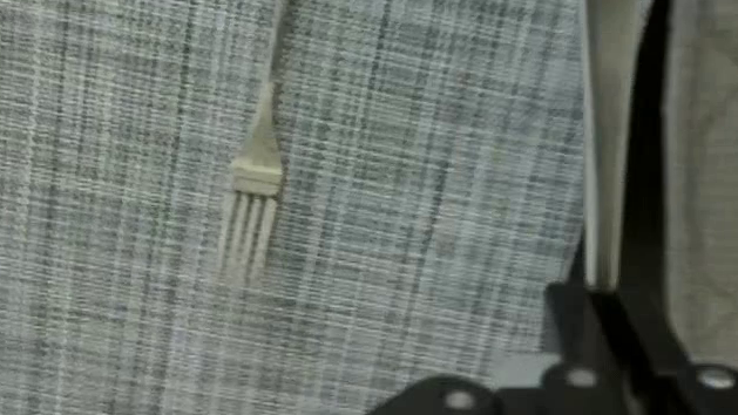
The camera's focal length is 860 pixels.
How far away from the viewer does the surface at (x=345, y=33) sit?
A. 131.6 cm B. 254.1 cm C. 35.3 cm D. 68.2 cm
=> C. 35.3 cm
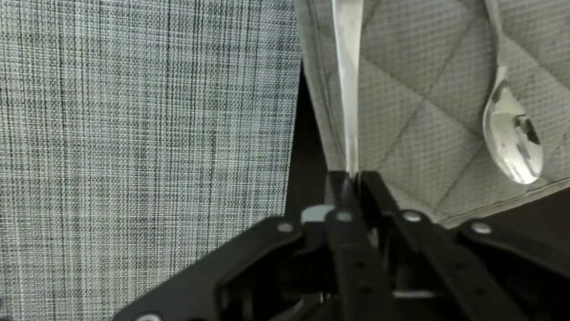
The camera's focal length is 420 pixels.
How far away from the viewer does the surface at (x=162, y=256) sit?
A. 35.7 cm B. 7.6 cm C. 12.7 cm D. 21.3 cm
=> A. 35.7 cm
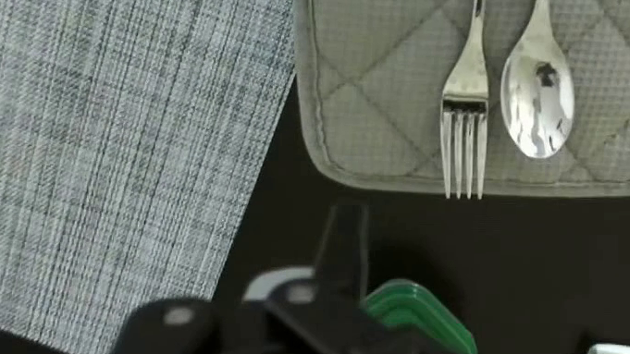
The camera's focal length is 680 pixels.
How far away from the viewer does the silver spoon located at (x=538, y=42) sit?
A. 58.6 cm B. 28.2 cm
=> B. 28.2 cm
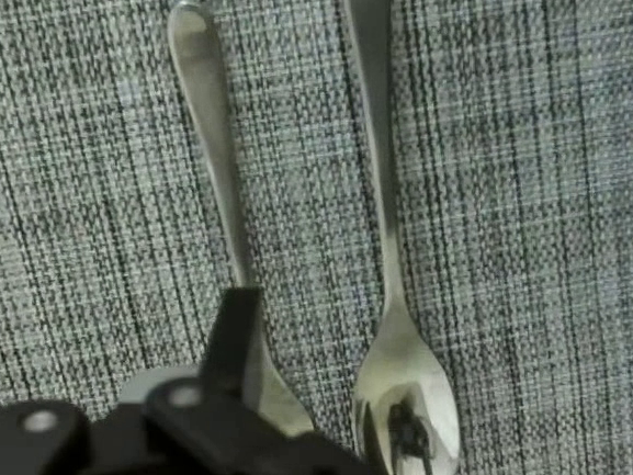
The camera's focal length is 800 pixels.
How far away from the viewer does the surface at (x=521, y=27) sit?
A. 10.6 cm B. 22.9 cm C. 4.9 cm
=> B. 22.9 cm
